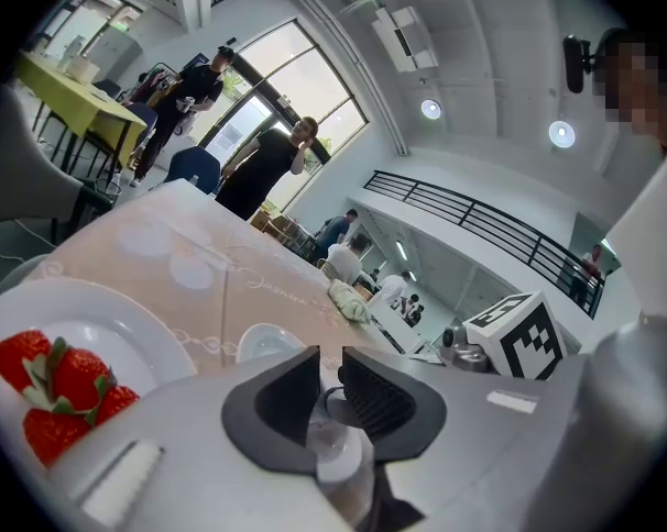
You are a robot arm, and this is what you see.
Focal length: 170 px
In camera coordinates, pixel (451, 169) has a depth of 3.33 m.
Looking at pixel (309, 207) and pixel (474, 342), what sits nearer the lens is pixel (474, 342).
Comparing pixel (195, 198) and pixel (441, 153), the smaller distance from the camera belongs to pixel (195, 198).
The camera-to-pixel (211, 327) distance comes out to 0.14 m.
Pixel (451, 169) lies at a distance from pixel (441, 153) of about 0.78 m.
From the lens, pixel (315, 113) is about 3.23 m away.
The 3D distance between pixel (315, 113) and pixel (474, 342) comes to 4.96 m.
